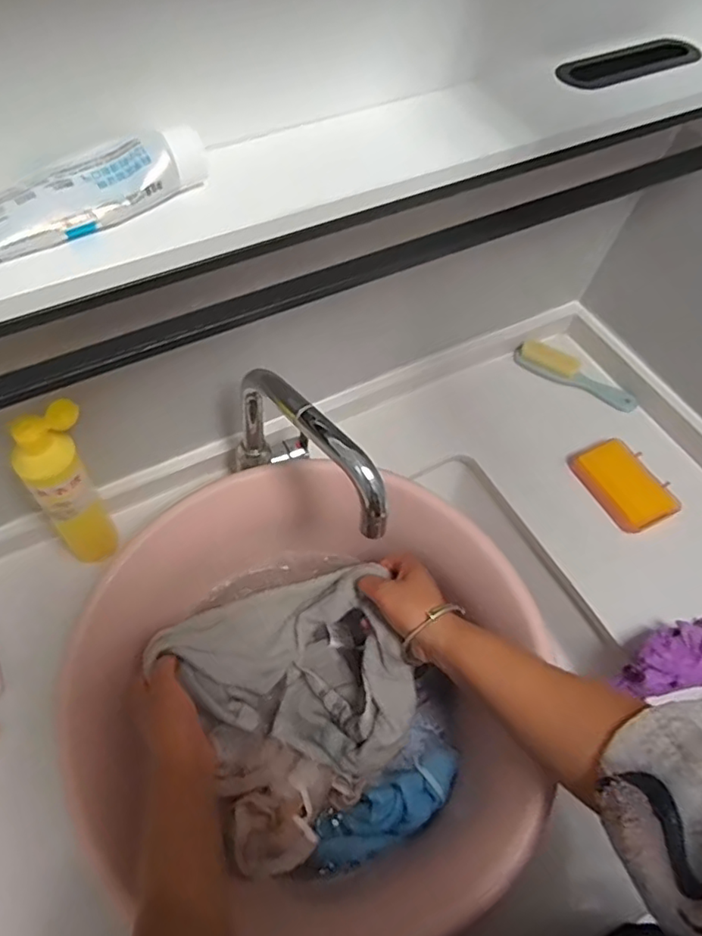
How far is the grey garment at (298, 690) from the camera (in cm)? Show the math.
Edges: (145, 666), (415, 668)
True size ≈ 26.5 cm
Size in the image = √((415 − 145)² + (668 − 666)²) = 270 px
Focal length ≈ 590 px
Depth = focal length × true size ÷ size in the image = 590 × 26.5 ÷ 270 = 57.9 cm
